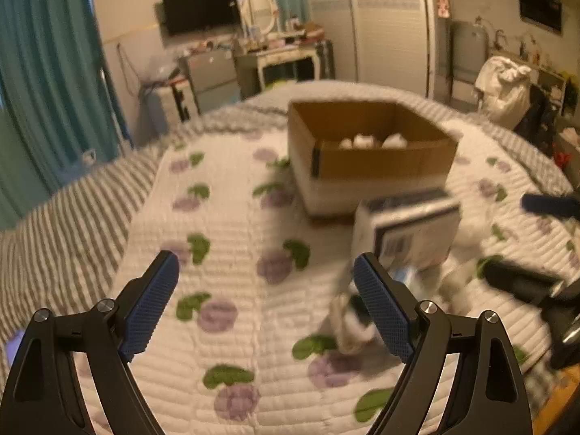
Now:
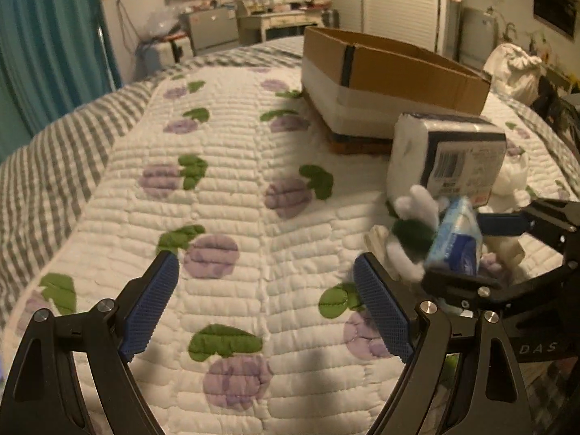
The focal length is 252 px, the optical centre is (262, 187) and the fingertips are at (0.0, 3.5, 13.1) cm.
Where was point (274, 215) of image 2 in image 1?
[264, 281]
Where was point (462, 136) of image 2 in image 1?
[409, 222]
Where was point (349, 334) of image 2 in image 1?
[311, 371]
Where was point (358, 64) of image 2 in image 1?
[324, 160]
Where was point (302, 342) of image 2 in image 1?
[280, 375]
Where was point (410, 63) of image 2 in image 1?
[371, 152]
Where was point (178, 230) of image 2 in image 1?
[191, 297]
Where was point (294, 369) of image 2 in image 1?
[274, 393]
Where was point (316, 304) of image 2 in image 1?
[290, 350]
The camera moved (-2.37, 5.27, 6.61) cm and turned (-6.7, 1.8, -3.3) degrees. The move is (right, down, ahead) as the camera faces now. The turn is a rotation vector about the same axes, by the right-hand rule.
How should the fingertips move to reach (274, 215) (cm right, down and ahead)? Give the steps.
In image 1: (264, 281)
Lens distortion: too large to triangulate
Estimated depth ≈ 22.5 cm
Right of the camera = (x - centre x) * depth / focal length = (274 - 262) * 22.5 / 252 = 1.1 cm
Down from the camera = (y - centre y) * depth / focal length = (215 - 187) * 22.5 / 252 = 2.5 cm
Offset = (right, down, depth) - fingertips = (1.1, 2.5, 22.5) - (0.0, 3.5, 13.1) = (1.1, -1.0, 9.4) cm
Would the fingertips close on that exact spot? no
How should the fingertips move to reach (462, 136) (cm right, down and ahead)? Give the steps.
In image 1: (409, 222)
Lens distortion: too large to triangulate
Estimated depth ≈ 14.0 cm
Right of the camera ≈ 14.9 cm
Down from the camera ≈ -3.8 cm
Offset = (right, down, depth) - fingertips = (14.9, -3.8, 14.0) - (0.0, 3.5, 13.1) = (14.9, -7.3, 0.9) cm
Would the fingertips close on that exact spot? no
